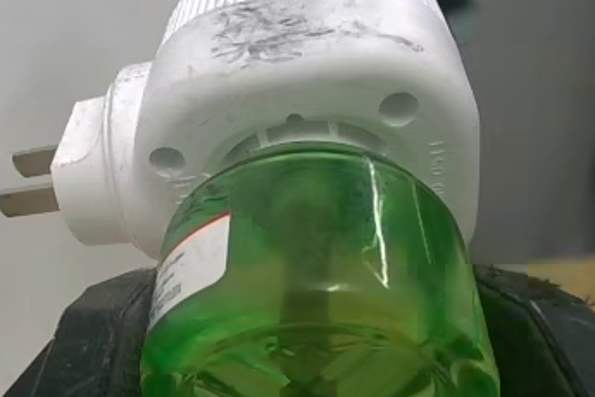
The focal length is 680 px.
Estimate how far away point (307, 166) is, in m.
0.081
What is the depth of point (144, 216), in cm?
9.8
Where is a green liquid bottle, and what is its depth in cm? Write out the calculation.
Pixel: (318, 358)
Edges: (142, 364), (474, 283)
Size in pixels = √((474 - 142)² + (364 - 283)²) = 342 px
True size ≈ 3.8 cm
Depth = focal length · true size / size in pixels = 680 · 3.8 / 342 = 7.6 cm
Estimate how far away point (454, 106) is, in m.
0.086
